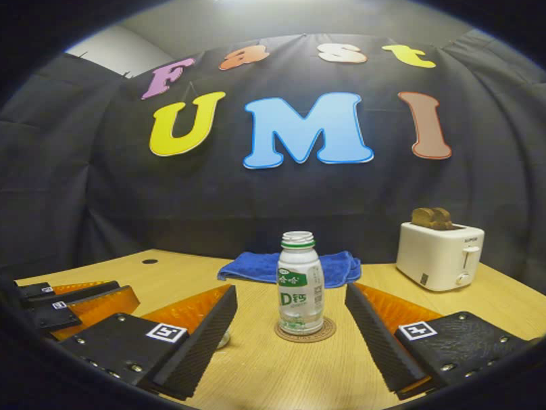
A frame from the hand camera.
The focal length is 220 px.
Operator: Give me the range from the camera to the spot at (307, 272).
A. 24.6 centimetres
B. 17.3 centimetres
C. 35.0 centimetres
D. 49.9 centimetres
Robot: A.
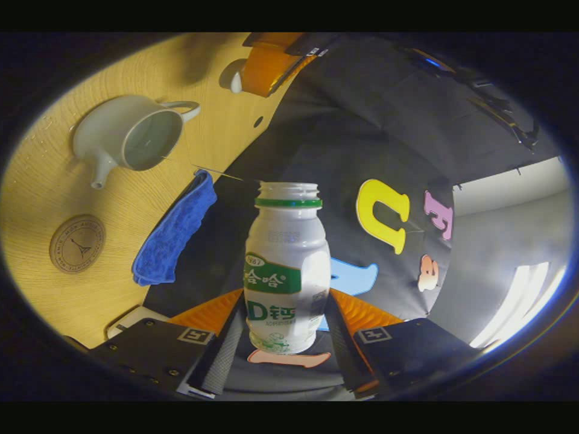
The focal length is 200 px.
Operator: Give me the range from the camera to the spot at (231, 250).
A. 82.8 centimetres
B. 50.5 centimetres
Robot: B.
